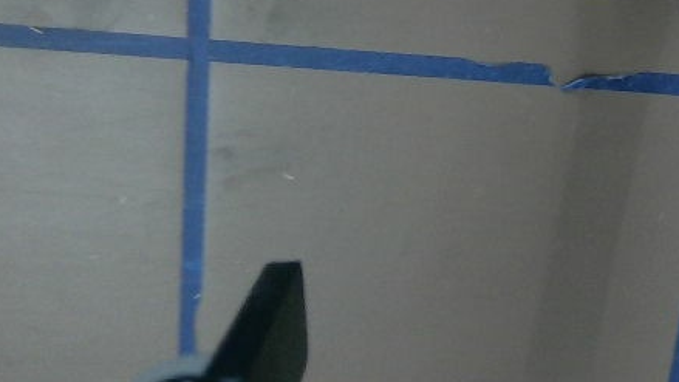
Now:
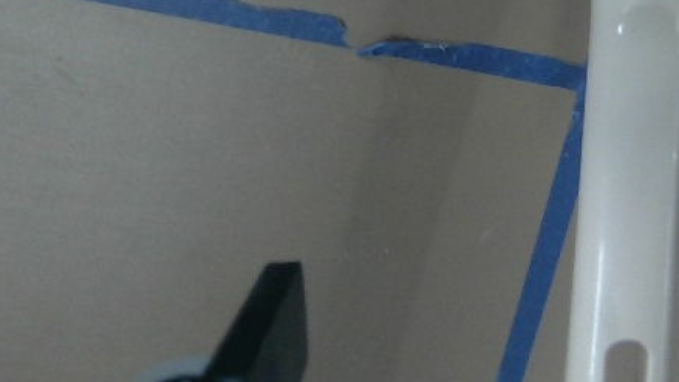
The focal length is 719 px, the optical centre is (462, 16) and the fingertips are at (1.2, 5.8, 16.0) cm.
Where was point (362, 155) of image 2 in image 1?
[568, 164]
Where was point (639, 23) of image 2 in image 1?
out of view
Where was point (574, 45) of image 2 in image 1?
out of view
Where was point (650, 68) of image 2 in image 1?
out of view
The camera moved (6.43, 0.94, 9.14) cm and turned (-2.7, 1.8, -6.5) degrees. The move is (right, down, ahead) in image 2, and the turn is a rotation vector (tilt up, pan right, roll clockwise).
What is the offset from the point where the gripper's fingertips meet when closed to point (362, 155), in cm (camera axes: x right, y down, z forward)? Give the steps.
In image 1: (568, 164)
Lens distortion: small
Corrected for the turn = (568, 164) rotated by (2.7, -1.8, 6.5) degrees = (529, 138)
Disparity in x = 529 - 362 = 167 px
Pixels from centre = 529 - 462 = 67 px
Depth = (focal length * move right - pixels from centre * move ahead) / disparity = (719 * 6.43 - 67 * 9.14) / 167 = (4623.17 - 612.38) / 167 = 4010.79 / 167 = 24.0 cm
Right of the camera = (x - centre x) * depth / focal length = (362 - 462) * 24.0 / 719 = -3.3 cm
Down from the camera = (y - centre y) * depth / focal length = (155 - 16) * 24.0 / 719 = 4.6 cm
From the fingertips = (right, down, depth) - fingertips = (-3.3, 4.6, 24.0) - (1.2, 5.8, 16.0) = (-4.5, -1.2, 8.0) cm
If I closed now, would that point be between the fingertips? no
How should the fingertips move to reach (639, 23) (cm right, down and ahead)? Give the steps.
In image 1: out of view, so can't triangulate
Depth by eye: about 17.2 cm
Right of the camera = (x - centre x) * depth / focal length = (639 - 462) * 17.2 / 719 = 4.2 cm
Down from the camera = (y - centre y) * depth / focal length = (23 - 16) * 17.2 / 719 = 0.2 cm
From the fingertips = (right, down, depth) - fingertips = (4.2, 0.2, 17.2) - (1.2, 5.8, 16.0) = (3.0, -5.6, 1.2) cm
If I closed now, would that point be between the fingertips? no
